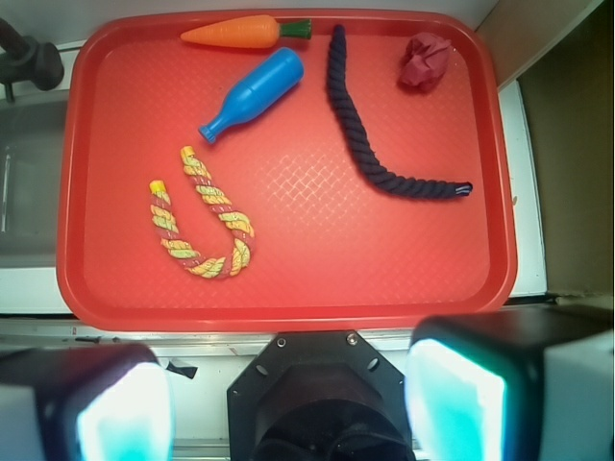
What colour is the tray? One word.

Red

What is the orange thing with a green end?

It is a carrot, probably a toy one.

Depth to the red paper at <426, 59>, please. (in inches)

10.8

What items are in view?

Carrot, bottle, two ropes, crumpled red item

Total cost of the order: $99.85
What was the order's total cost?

The order cost $99.85 in total.

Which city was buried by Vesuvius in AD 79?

Pompeii was buried when Mount Vesuvius erupted in AD 79.

